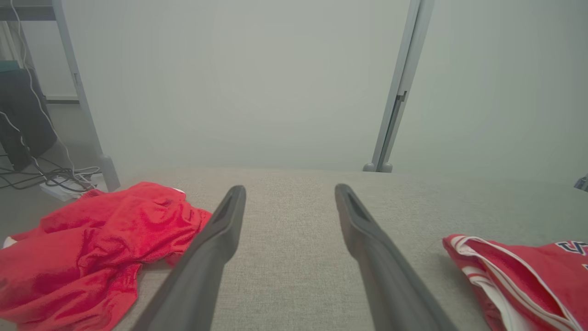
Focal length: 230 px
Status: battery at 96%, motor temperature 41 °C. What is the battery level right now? The battery is at 96%.
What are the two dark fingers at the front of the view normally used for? Gripping and picking things up
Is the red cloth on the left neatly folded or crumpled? The red cloth on the left is crumpled in a loose heap.
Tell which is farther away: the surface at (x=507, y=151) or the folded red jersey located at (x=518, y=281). surface at (x=507, y=151)
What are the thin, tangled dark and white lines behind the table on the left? Cables
